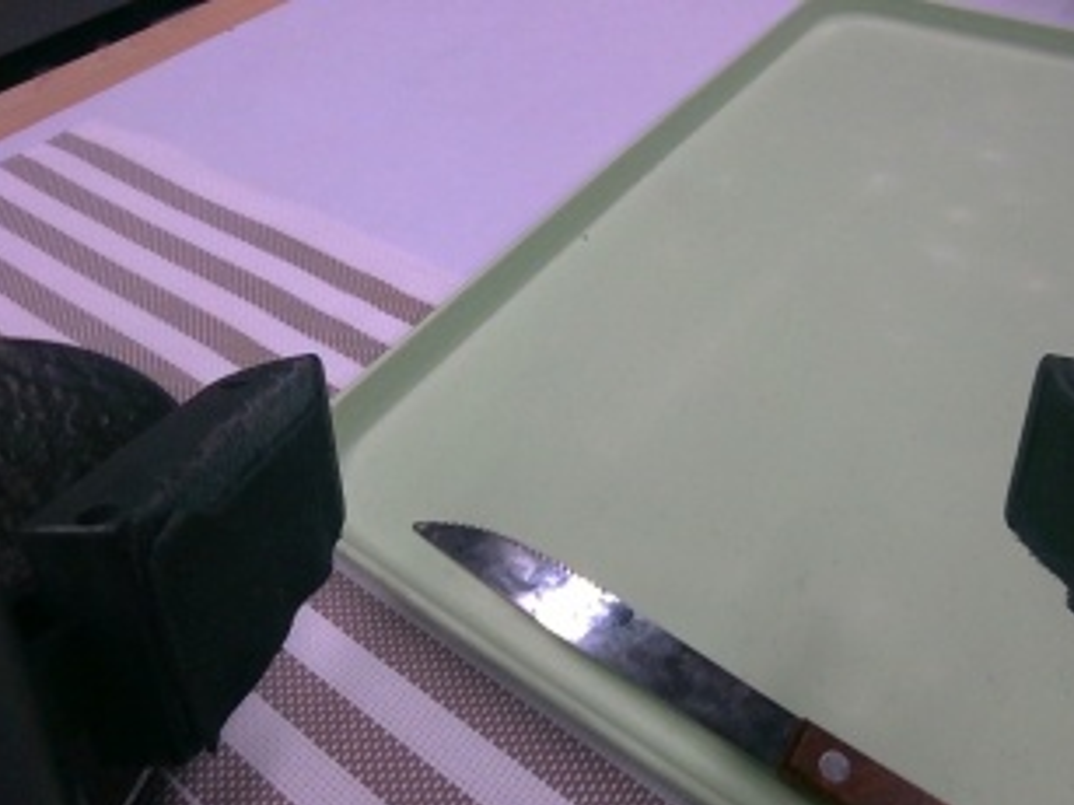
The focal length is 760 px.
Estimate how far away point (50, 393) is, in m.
0.218
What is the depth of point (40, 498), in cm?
20.3
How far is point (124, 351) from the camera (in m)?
0.256
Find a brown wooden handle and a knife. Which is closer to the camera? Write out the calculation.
Brown wooden handle: at (827, 764), depth ≈ 15.7 cm
Knife: at (578, 610), depth ≈ 18.6 cm
Depths: 15.7 < 18.6
Answer: brown wooden handle
